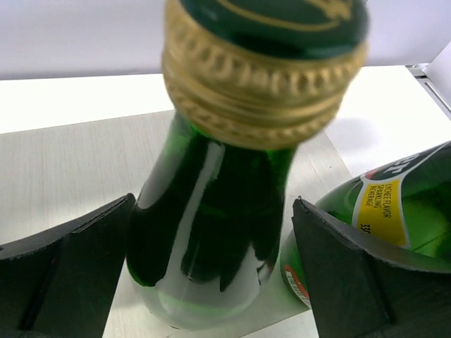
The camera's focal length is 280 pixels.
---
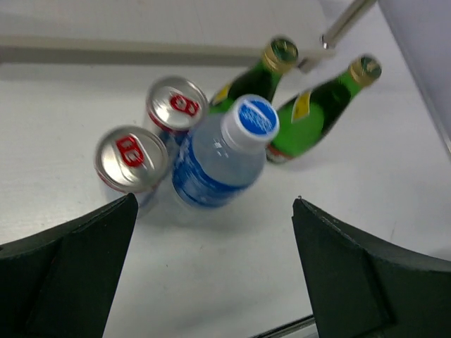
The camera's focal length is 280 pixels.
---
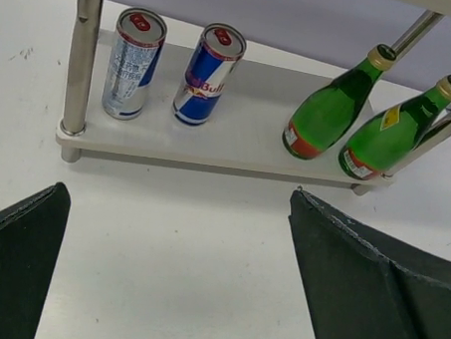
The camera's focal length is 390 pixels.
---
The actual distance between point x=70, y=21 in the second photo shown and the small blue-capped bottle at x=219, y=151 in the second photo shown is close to 25cm.
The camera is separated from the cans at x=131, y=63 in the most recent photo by 41cm.
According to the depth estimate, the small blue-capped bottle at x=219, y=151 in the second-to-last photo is 18cm from the camera.
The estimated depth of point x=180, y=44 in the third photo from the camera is 68cm.
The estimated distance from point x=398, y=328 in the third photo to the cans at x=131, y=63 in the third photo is 38cm.
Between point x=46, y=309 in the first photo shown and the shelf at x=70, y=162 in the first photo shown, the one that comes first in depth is point x=46, y=309 in the first photo shown.
